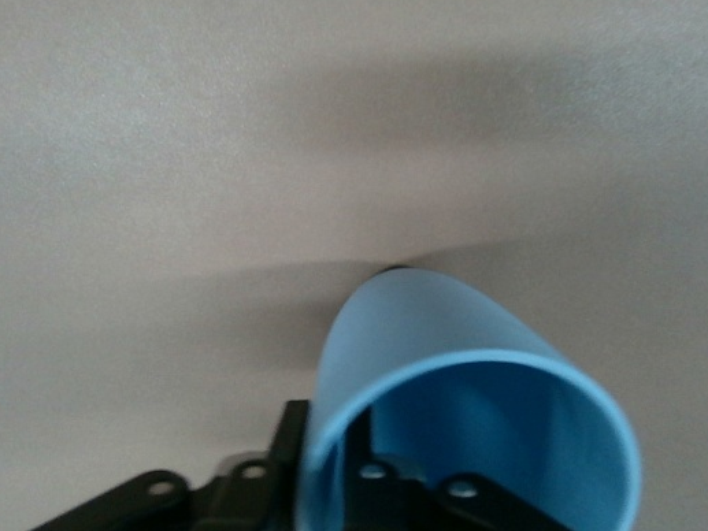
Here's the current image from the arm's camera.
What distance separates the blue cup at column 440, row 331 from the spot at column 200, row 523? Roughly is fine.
7 cm
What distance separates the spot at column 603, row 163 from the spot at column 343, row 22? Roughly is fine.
11 cm
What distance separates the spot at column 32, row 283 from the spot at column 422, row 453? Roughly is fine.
16 cm
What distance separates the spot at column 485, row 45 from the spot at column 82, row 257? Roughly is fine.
17 cm
